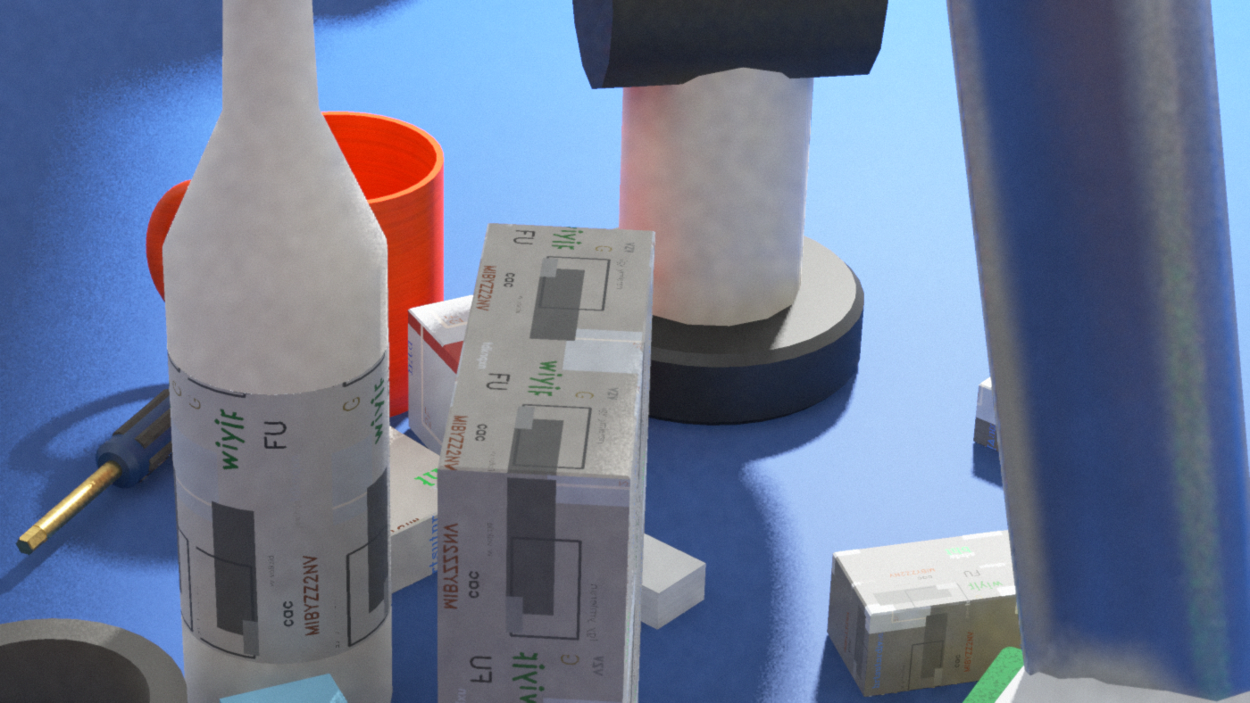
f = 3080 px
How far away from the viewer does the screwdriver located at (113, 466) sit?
1244 millimetres
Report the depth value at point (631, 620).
995 millimetres
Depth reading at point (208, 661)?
1096 millimetres
